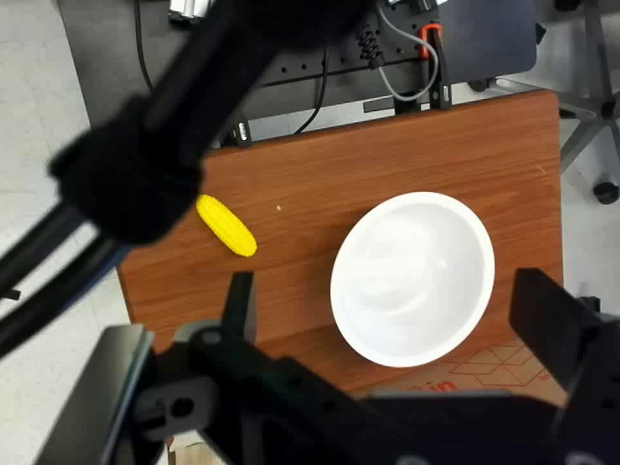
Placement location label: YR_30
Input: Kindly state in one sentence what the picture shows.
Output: The picture shows a robot gripper's view of a wooden tabletop with a yellow corn cob and a white bowl on it.
Input: Of the spot at pixel (467, 184) and the cob at pixel (227, 225), which one is farther from the camera? Reply in plain English.
Output: Measured from the camera, the farther of the cob at pixel (227, 225) and the spot at pixel (467, 184) is the spot at pixel (467, 184).
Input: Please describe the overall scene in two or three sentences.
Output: A wooden-topped table holds a white bowl and a yellow corn cob, viewed from above. Dark gripper parts and thick black cables occupy the foreground. A dark surface with cables lies beyond the table, and a pale floor is visible around it.
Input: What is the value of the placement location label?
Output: The placement location label is YR_30.
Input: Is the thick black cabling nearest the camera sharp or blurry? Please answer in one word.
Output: Blurry.
